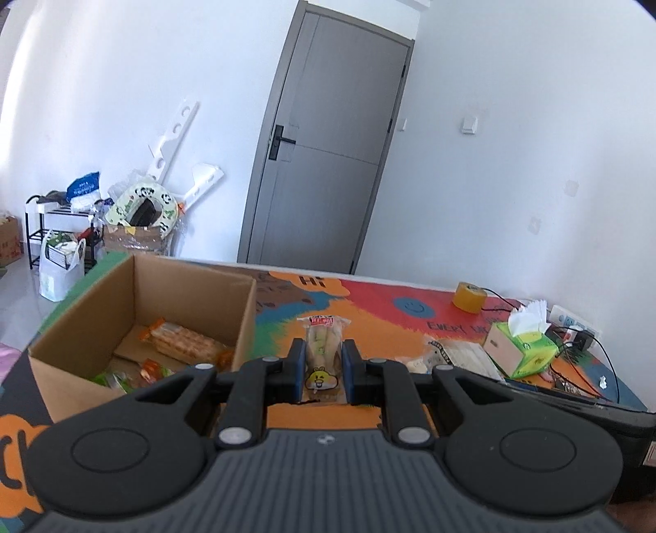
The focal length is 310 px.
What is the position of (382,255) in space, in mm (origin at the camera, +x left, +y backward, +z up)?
(-363, -1908, 117)

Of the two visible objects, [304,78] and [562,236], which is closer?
[562,236]

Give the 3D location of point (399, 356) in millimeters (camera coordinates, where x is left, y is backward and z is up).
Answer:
(-112, -435, -122)

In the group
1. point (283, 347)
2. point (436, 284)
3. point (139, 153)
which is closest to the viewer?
point (283, 347)

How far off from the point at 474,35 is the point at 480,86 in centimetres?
36.5

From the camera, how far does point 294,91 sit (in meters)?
1.657

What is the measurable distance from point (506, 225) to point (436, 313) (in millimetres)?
650

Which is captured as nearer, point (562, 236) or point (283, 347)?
point (283, 347)

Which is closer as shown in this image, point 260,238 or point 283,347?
point 283,347

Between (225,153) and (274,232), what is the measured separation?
2.018 ft

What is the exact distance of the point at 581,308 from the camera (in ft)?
2.185

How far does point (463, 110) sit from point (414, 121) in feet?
1.515

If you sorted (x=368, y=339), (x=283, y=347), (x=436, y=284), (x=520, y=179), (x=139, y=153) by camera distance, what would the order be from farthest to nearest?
(x=139, y=153)
(x=436, y=284)
(x=520, y=179)
(x=368, y=339)
(x=283, y=347)

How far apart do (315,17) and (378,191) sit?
1309mm

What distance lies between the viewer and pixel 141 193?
135.5 centimetres

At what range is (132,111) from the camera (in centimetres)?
141.2

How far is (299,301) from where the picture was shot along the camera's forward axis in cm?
52.1

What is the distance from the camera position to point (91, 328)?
0.217m

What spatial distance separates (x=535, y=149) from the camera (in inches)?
33.53

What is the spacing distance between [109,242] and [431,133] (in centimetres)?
191.3

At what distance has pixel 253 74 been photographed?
60.86 inches

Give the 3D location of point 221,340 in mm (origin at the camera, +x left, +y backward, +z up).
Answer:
(123, -343, -79)

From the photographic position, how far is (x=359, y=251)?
7.293ft
